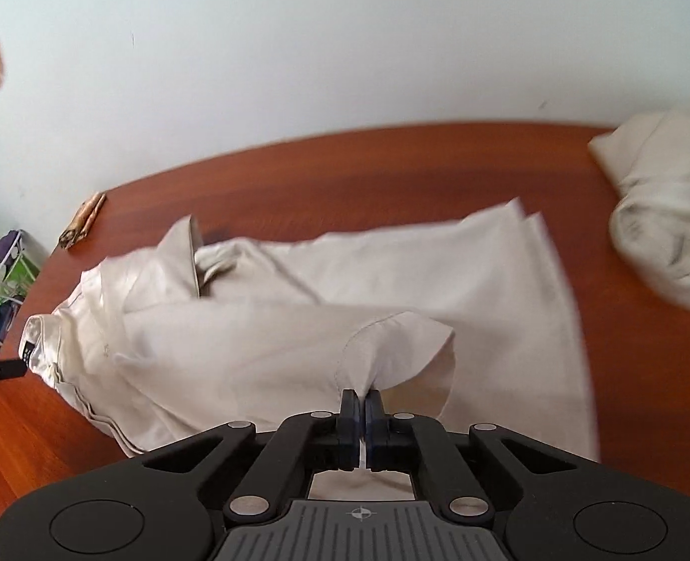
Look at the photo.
(1) Which is further off, pixel (600,394) or pixel (498,132)? Answer in a sentence.
Solution: Of pixel (600,394) and pixel (498,132), the camera is farther from pixel (498,132).
(2) What's the distance to pixel (514,306) from the camera position? Answer in a sentence.
Solution: Pixel (514,306) sits 24.0 cm from the camera.
(3) Need depth of pixel (493,430) from the camera. Answer in a sentence.
Solution: Seen from the camera, pixel (493,430) lies at a depth of 8.1 cm.
(4) what is distance between pixel (568,421) and pixel (493,430)
Tell me briefly.
Solution: Straight-line distance, pixel (568,421) to pixel (493,430): 15.3 cm.
(5) Distance from pixel (514,306) to pixel (600,394)? Answer in a sentence.
Solution: Going straight from pixel (600,394) to pixel (514,306) covers 8.7 cm.
(6) Identify whichever of pixel (203,182) and pixel (568,421) lies farther from the camera. Answer in a sentence.
Solution: Comparing pixel (568,421) and pixel (203,182), the more distant object is pixel (203,182).
(7) Compute the depth of pixel (489,239) in camera coordinates. Answer in a sentence.
Solution: Pixel (489,239) lies at roughly 27.2 cm from the camera.
(8) What's the as-the-crow-flies distance from pixel (489,239) to pixel (203,182)? Answer in a sentence.
Solution: Measured in 3D, the distance from pixel (489,239) to pixel (203,182) is 43.5 cm.
